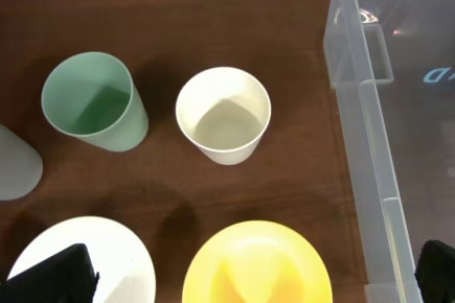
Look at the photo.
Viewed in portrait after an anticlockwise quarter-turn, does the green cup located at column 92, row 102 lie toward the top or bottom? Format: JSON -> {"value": "bottom"}
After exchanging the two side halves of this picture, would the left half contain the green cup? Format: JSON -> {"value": "no"}
